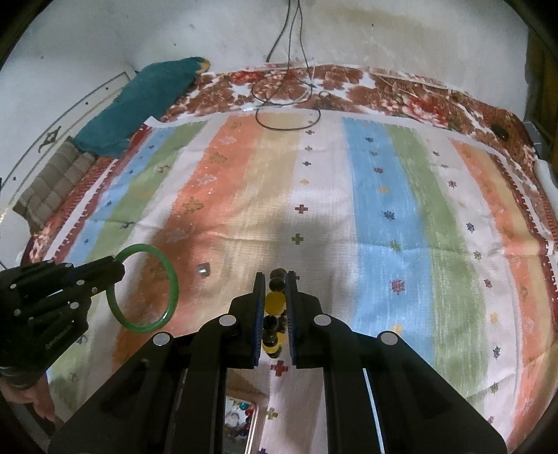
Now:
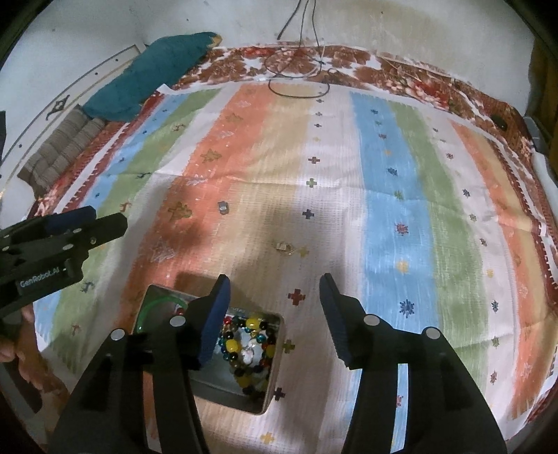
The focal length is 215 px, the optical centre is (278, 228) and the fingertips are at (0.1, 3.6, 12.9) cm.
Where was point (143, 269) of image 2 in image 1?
[129, 332]
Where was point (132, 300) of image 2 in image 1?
[121, 360]
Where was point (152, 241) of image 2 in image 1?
[136, 303]
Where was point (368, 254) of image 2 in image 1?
[357, 322]
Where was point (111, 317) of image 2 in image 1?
[104, 373]
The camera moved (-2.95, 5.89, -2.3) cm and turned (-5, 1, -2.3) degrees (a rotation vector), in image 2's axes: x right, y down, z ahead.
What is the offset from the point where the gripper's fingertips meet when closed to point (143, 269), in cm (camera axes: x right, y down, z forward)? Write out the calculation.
Match in image 1: (129, 332)
Lens distortion: too large to triangulate
Depth by eye: about 25.3 cm
Right of the camera: about -18.7 cm
Down from the camera: about 5.6 cm
Offset = (right, down, depth) - fingertips = (-18.7, 5.6, 25.3) - (0.1, 3.6, 12.9) = (-18.8, 2.0, 12.4) cm
Would the fingertips close on that exact spot? no
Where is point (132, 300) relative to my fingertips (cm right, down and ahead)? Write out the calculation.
Match in image 1: (121, 360)
Lens distortion: too large to triangulate
Depth by eye: about 22.8 cm
Right of the camera: about -19.6 cm
Down from the camera: about 9.5 cm
Offset = (right, down, depth) - fingertips = (-19.6, 9.5, 22.8) - (0.1, 3.6, 12.9) = (-19.7, 5.9, 9.9) cm
Would the fingertips close on that exact spot? no
